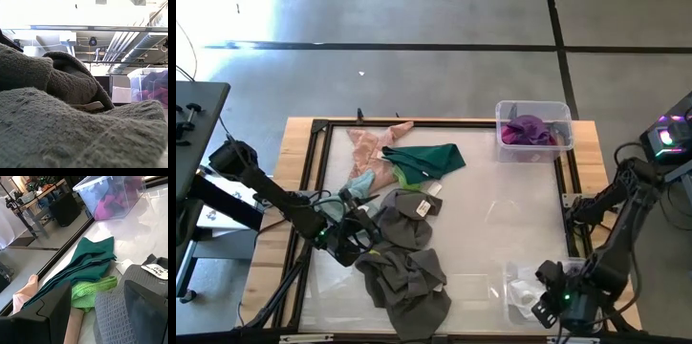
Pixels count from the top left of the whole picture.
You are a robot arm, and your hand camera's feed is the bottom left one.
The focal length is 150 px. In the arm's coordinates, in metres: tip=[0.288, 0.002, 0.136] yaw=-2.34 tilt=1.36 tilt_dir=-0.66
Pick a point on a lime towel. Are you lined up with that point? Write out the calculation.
Lime towel: pixel (92, 290)
Going straight down, the gripper lands at: (126, 331)
Offset right in the image ≈ -0.044 m
Offset up in the image ≈ 0.094 m
Image right, in the arm's axes = (cos(yaw), sin(yaw)) = (cos(-2.34), sin(-2.34)) = (-0.696, -0.718)
Image up, in the arm's axes = (-sin(yaw), cos(yaw)) = (0.718, -0.696)
Move = offset right × image right + offset up × image up = -0.044 × (-0.696, -0.718) + 0.094 × (0.718, -0.696) = (0.098, -0.034) m
New position = tip + move = (0.288, 0.002) + (0.098, -0.034) = (0.386, -0.032) m
Length of the move = √(0.098² + (-0.034)²) = 0.104 m
Lined up (within 0.02 m)? 0.104 ≥ 0.02, so no
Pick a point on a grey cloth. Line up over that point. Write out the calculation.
Grey cloth: pixel (145, 279)
Going straight down, the gripper lands at: (126, 331)
Offset right in the image ≈ 0.036 m
Offset up in the image ≈ 0.078 m
Image right, in the arm's axes = (cos(yaw), sin(yaw)) = (cos(-2.34), sin(-2.34)) = (-0.696, -0.718)
Image up, in the arm's axes = (-sin(yaw), cos(yaw)) = (0.718, -0.696)
Move = offset right × image right + offset up × image up = 0.036 × (-0.696, -0.718) + 0.078 × (0.718, -0.696) = (0.031, -0.080) m
New position = tip + move = (0.288, 0.002) + (0.031, -0.080) = (0.319, -0.078) m
Length of the move = √(0.031² + (-0.080)²) = 0.086 m
Lined up already (within 0.02 m)? 0.086 ≥ 0.02, so no
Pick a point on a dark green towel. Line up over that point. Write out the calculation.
Dark green towel: pixel (87, 262)
Going straight down, the gripper lands at: (126, 331)
Offset right in the image ≈ -0.053 m
Offset up in the image ≈ 0.183 m
Image right, in the arm's axes = (cos(yaw), sin(yaw)) = (cos(-2.34), sin(-2.34)) = (-0.696, -0.718)
Image up, in the arm's axes = (-sin(yaw), cos(yaw)) = (0.718, -0.696)
Move = offset right × image right + offset up × image up = -0.053 × (-0.696, -0.718) + 0.183 × (0.718, -0.696) = (0.168, -0.089) m
New position = tip + move = (0.288, 0.002) + (0.168, -0.089) = (0.456, -0.087) m
Length of the move = √(0.168² + (-0.089)²) = 0.190 m
Lined up already (within 0.02 m)? 0.190 ≥ 0.02, so no
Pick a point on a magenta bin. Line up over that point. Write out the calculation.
Magenta bin: pixel (115, 197)
Going straight down, the gripper lands at: (126, 331)
Offset right in the image ≈ 0.064 m (measured in the arm's xy plane; from this camera angle, the point appears left of the landing spot)
Offset up in the image ≈ 0.438 m
Image right, in the arm's axes = (cos(yaw), sin(yaw)) = (cos(-2.34), sin(-2.34)) = (-0.696, -0.718)
Image up, in the arm's axes = (-sin(yaw), cos(yaw)) = (0.718, -0.696)
Move = offset right × image right + offset up × image up = 0.064 × (-0.696, -0.718) + 0.438 × (0.718, -0.696) = (0.270, -0.351) m
New position = tip + move = (0.288, 0.002) + (0.270, -0.351) = (0.558, -0.349) m
Length of the move = √(0.270² + (-0.351)²) = 0.443 m
Lined up already (within 0.02 m)? 0.443 ≥ 0.02, so no
